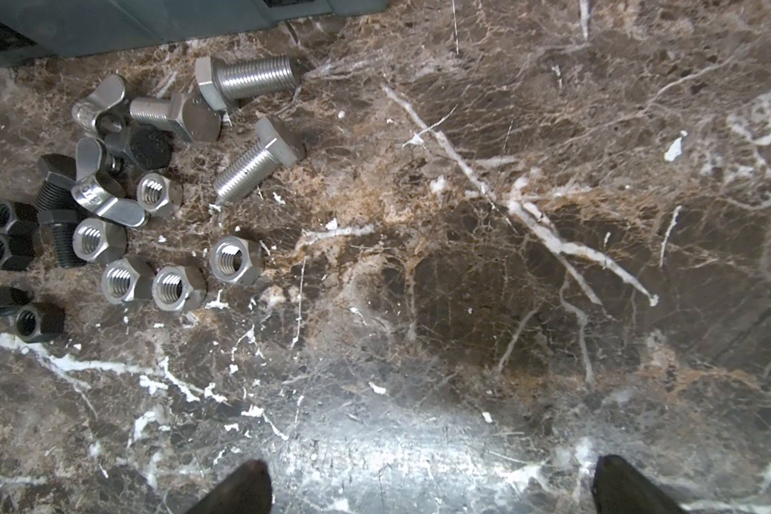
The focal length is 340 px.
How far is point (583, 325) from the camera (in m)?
0.162
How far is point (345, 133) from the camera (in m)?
0.189
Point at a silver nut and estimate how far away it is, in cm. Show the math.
Position in the image: (236, 253)
Endpoints: (211, 253), (263, 269)
Size in pixels = √((263 − 211)² + (269 − 253)²) = 54 px
True size ≈ 2.9 cm
Depth = focal length × true size ÷ size in pixels = 340 × 2.9 ÷ 54 = 18.3 cm
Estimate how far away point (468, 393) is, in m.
0.170
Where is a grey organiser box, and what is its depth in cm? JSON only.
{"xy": [129, 9], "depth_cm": 18.2}
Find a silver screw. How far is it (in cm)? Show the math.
Position in the image: (279, 149)
Endpoints: (215, 182), (292, 132)
Size in pixels = √((292 − 215)² + (182 − 132)²) = 92 px
True size ≈ 5.1 cm
Depth = focal length × true size ÷ size in pixels = 340 × 5.1 ÷ 92 = 18.8 cm
